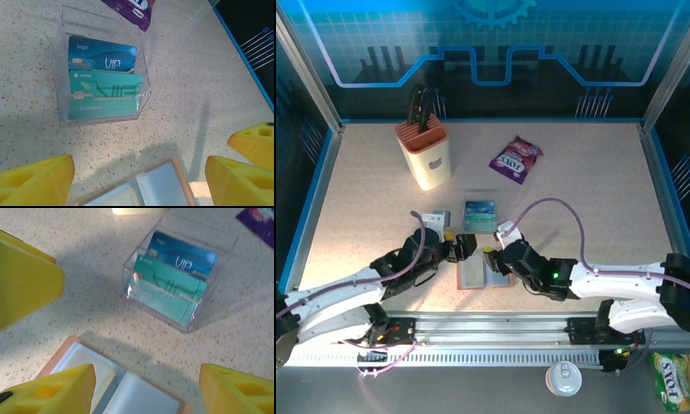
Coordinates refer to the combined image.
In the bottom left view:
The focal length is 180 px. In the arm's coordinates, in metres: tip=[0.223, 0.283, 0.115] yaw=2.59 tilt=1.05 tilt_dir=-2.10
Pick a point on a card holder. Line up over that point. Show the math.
Card holder: at (164, 296)
Where the gripper would land: (151, 397)
Error right in the picture ≈ 0.019 m
Error up in the picture ≈ 0.106 m
Picture right, in the arm's axes = (cos(yaw), sin(yaw)) = (cos(2.59), sin(2.59)) = (-0.852, 0.524)
Picture up, in the arm's axes = (-sin(yaw), cos(yaw)) = (-0.524, -0.852)
Move = error right · picture right + error up · picture up = 0.019 · (-0.852, 0.524) + 0.106 · (-0.524, -0.852) = (-0.072, -0.080) m
New position = tip + move = (0.223, 0.283) + (-0.072, -0.080) = (0.151, 0.203) m
Distance to move = √((-0.072)² + (-0.080)²) = 0.108 m
Lined up to begin with (within 0.02 m)? 0.108 ≥ 0.02, so no
